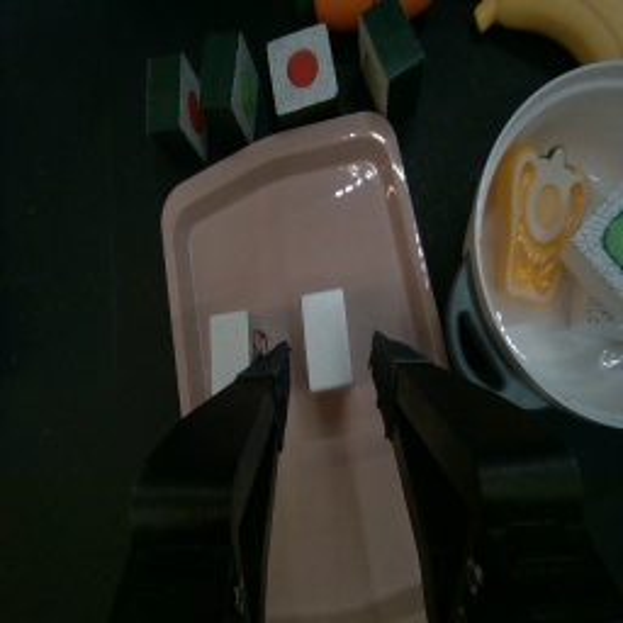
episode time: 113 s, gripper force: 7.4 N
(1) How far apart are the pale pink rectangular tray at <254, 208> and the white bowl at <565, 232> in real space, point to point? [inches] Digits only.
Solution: 5.9
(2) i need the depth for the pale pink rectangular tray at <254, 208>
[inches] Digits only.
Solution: 8.3
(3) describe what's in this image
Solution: A dim wrist-camera view of a black two-finger gripper over a pink tray holding two white blocks, with dark green-sided blocks, toy-like fruit and a white pot or bowl around it.
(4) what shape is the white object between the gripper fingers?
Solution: rectangular block
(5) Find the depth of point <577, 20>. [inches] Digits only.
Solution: 6.9
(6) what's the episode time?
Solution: 113 s
